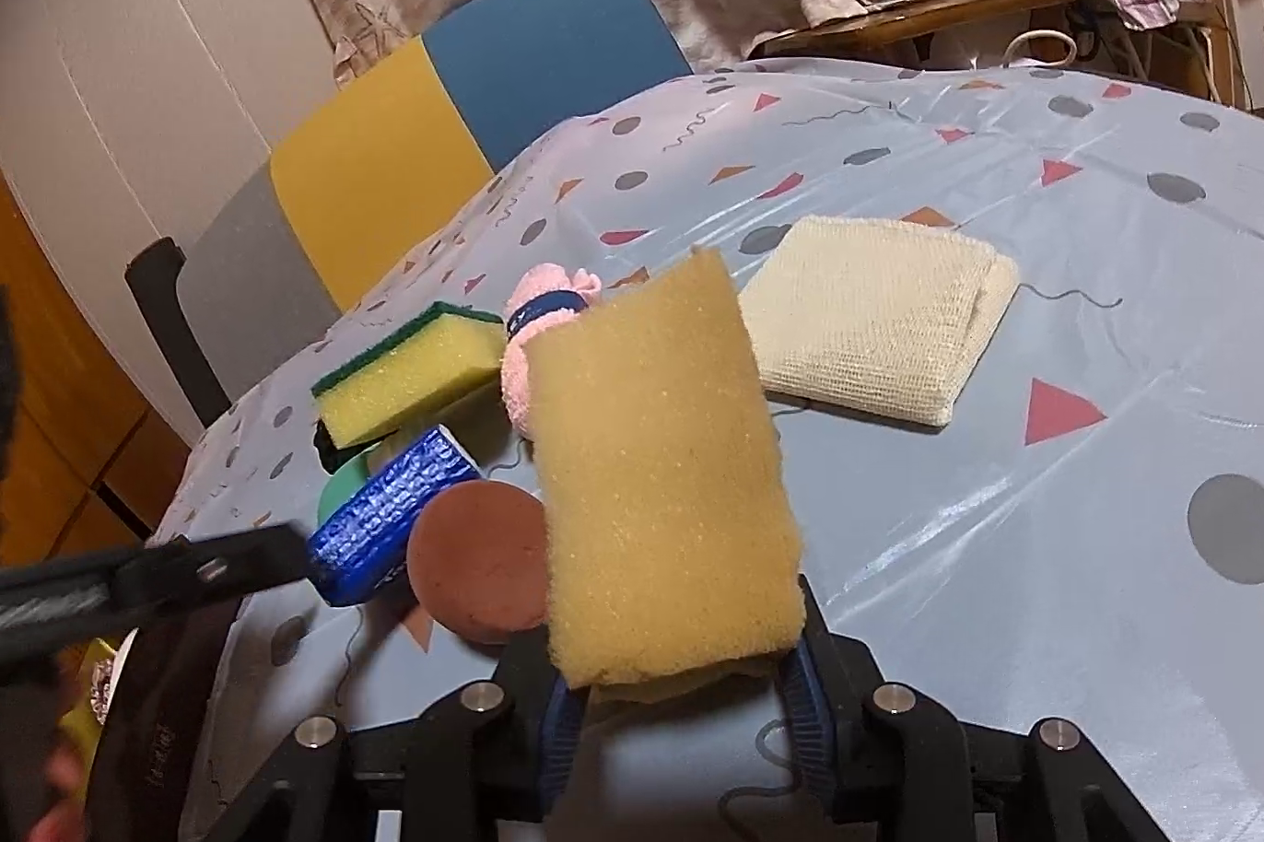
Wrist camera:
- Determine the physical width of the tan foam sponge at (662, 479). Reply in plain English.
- Around 39 millimeters across.
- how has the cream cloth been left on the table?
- folded up
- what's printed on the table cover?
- scattered colored shapes and squiggly lines
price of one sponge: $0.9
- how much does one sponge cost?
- one sponge costs $0.9.
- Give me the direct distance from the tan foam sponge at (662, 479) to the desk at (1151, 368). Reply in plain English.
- roughly 147 millimeters
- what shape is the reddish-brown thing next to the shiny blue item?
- round
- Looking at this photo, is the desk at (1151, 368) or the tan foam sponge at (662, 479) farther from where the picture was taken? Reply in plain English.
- The desk is deeper.
